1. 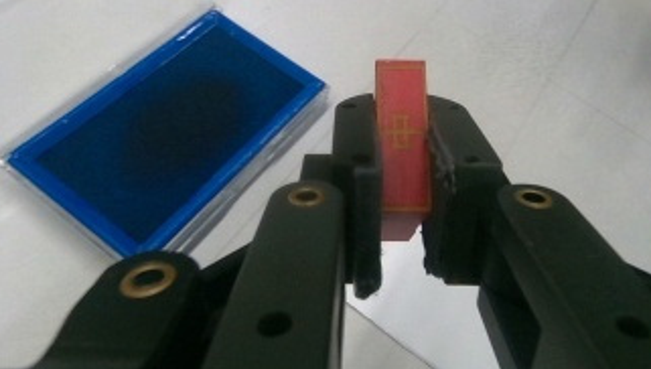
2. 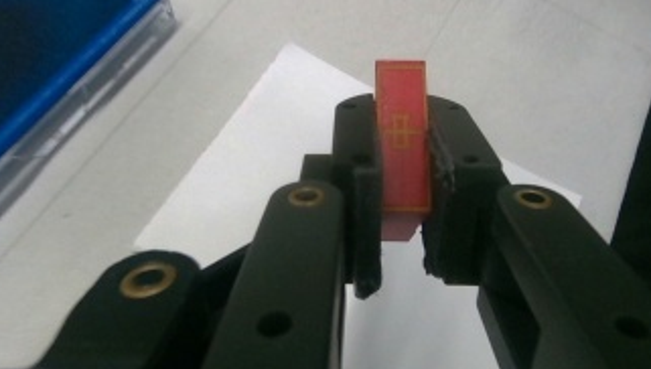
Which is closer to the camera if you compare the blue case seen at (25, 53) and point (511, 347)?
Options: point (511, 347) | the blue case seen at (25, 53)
point (511, 347)
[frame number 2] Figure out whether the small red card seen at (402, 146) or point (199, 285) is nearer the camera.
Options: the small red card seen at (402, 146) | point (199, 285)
point (199, 285)
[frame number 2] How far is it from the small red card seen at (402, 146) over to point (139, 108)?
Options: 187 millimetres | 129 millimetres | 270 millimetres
129 millimetres
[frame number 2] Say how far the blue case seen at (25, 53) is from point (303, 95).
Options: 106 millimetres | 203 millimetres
106 millimetres
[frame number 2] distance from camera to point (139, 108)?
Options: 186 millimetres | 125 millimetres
186 millimetres
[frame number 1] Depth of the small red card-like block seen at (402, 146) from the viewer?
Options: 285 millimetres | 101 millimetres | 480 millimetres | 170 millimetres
101 millimetres
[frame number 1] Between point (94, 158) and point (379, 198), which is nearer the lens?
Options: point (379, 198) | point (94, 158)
point (379, 198)
